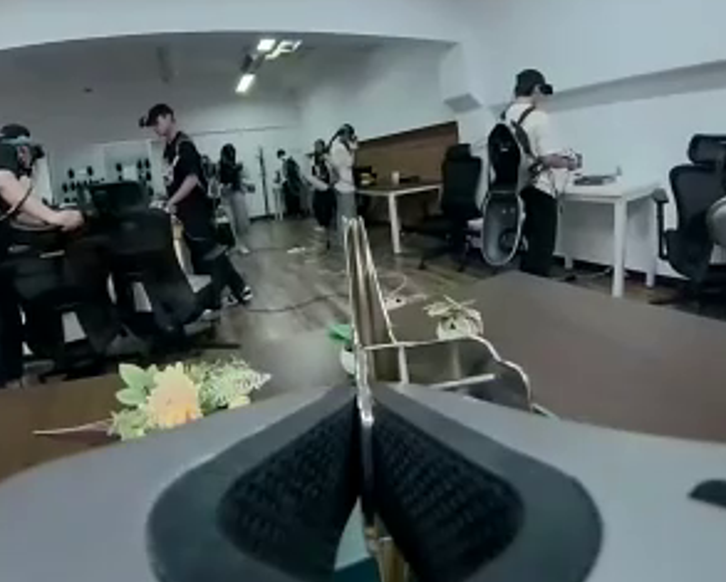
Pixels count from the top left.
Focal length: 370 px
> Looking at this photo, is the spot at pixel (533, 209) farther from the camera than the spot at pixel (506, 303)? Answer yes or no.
yes
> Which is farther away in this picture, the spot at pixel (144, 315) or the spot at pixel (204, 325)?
the spot at pixel (204, 325)
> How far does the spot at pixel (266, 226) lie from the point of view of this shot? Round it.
17 feet
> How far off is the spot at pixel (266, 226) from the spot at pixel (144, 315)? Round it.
12 feet
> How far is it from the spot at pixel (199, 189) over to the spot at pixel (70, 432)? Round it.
8 feet
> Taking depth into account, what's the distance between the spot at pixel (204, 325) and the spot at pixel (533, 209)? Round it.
7 feet
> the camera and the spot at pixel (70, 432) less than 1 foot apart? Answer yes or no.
no
